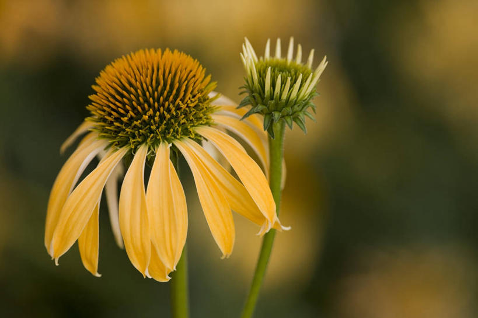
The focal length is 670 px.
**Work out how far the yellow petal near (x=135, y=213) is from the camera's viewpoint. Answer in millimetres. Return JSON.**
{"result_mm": 173}

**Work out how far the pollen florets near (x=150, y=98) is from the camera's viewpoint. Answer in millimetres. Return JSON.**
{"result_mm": 193}

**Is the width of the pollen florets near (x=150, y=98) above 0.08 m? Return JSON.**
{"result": false}

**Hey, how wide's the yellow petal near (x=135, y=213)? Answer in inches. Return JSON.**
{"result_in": 0.3}

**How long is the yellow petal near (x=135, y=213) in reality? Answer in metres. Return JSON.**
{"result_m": 0.032}

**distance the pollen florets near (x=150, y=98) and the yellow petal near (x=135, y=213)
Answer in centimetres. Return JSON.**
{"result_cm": 3.8}

